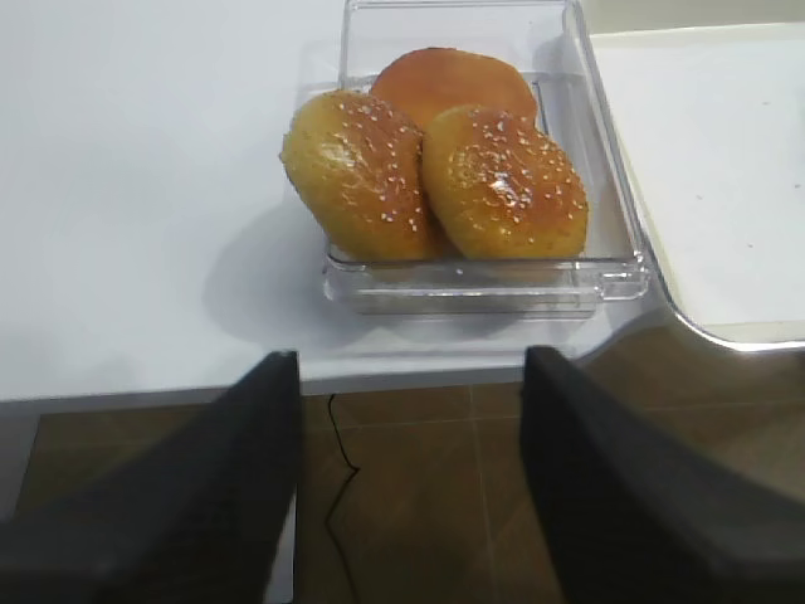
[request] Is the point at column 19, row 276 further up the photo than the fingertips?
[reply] Yes.
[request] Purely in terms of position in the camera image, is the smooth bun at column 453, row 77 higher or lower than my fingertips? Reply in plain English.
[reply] In the camera image, the smooth bun at column 453, row 77 appears higher than the fingertips.
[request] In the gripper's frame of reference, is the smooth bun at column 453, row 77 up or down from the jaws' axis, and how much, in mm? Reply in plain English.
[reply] It's 46 mm up in the gripper's frame.
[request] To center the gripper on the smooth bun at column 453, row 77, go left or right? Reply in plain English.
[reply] Right, as far as I can tell.
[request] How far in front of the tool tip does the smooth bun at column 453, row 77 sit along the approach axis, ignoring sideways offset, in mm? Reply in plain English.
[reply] 269 mm along the approach axis.
